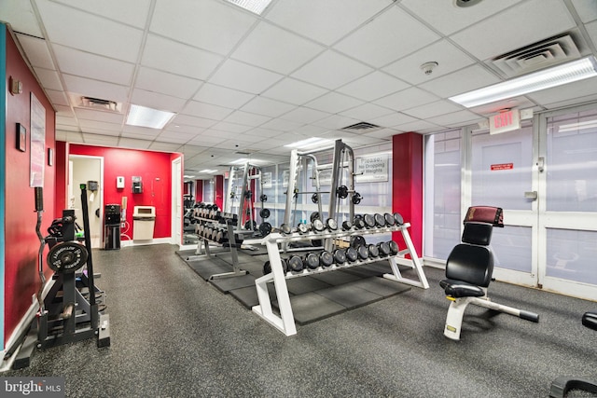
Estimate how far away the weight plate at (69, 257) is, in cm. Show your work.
Edges: (47, 257), (88, 257)
Real span ≈ 33.8 cm
Apparent span = 88 - 47 = 41 px
Focal length ≈ 270 px
Distance from the camera = focal length × real span / apparent span = 270 × 33.8 / 41 = 222.6 cm
